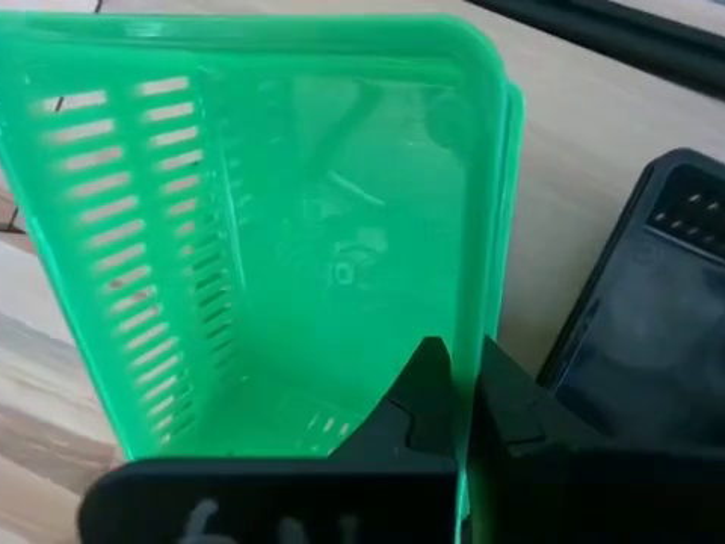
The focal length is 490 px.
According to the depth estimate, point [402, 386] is 3 inches from the camera.
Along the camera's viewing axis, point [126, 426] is 6 inches out.
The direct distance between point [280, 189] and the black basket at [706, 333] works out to 8 inches.
